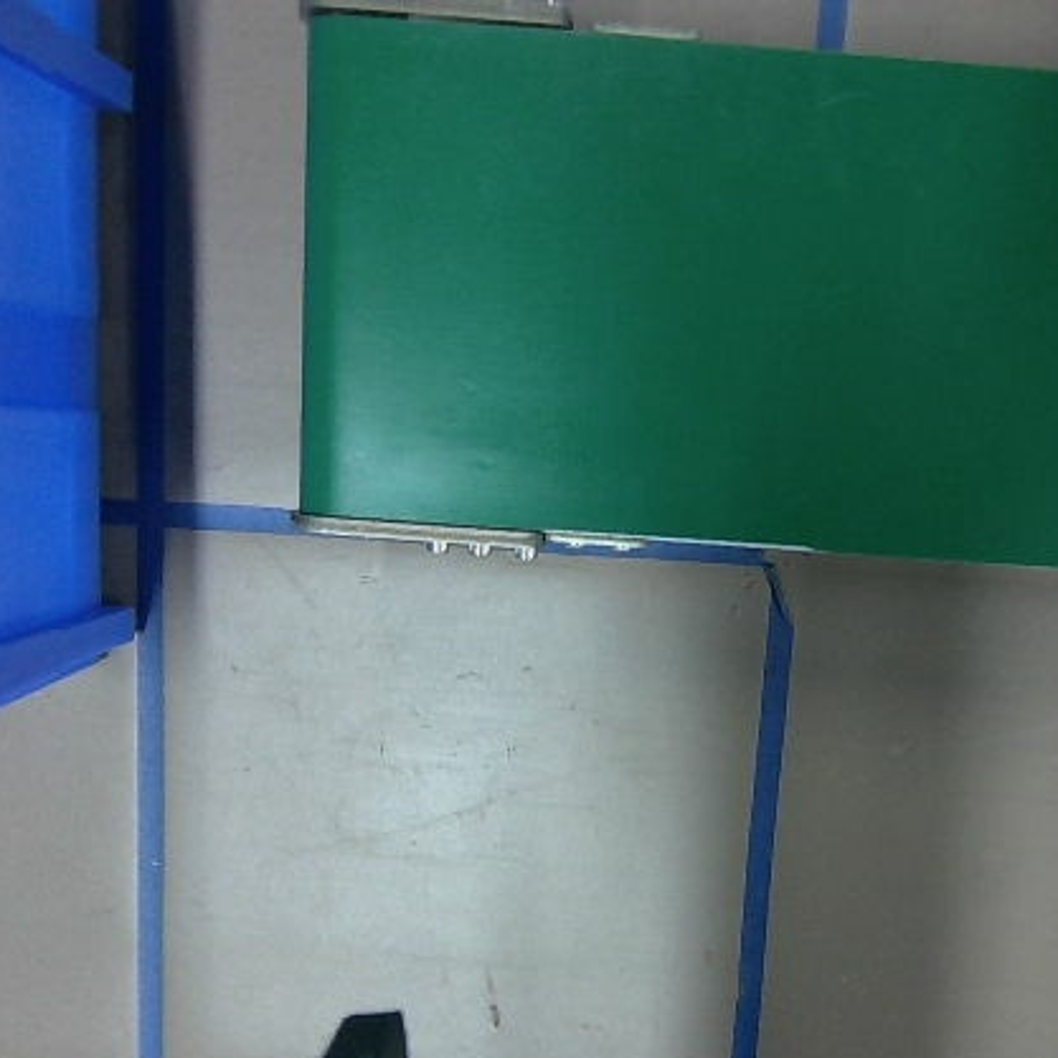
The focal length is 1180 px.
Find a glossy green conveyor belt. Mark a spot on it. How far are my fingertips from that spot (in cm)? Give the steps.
Where the fingertips would meet: at (777, 1035), depth ≈ 16.0 cm
Glossy green conveyor belt: at (648, 290), depth ≈ 36.8 cm
Forward = object depth - fingertip depth = 36.8 - 16.0 = 20.8 cm
Right of the fingertips ≈ -2.4 cm
Down from the fingertips ≈ -15.9 cm
Distance = √(forward² + right² + down²) = √(20.8² + (-2.4)² + (-15.9)²) = 26.3 cm
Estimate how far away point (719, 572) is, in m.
0.450
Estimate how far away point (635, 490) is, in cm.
37.6
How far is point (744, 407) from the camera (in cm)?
37.3
